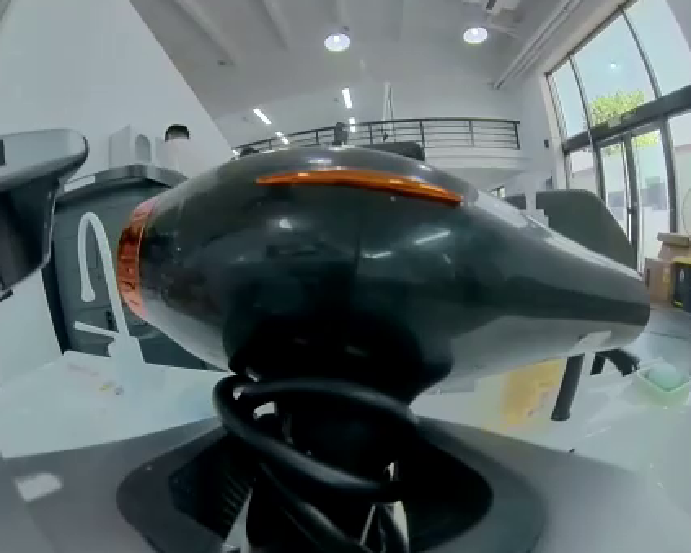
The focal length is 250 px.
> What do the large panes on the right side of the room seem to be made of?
Glass
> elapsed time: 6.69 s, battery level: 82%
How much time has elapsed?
6.69 s
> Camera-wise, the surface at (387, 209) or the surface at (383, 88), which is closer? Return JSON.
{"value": "surface at (387, 209)"}
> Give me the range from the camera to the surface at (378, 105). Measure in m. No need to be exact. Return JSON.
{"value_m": 5.5}
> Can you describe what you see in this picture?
A dark hair dryer with orange trim and a coiled black cord fills the view, in a bright, high-ceilinged room with a railed balcony and tall windows.
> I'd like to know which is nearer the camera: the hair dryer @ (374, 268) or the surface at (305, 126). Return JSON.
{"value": "hair dryer @ (374, 268)"}
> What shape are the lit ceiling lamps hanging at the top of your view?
Round
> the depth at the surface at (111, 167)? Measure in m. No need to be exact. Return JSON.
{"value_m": 1.5}
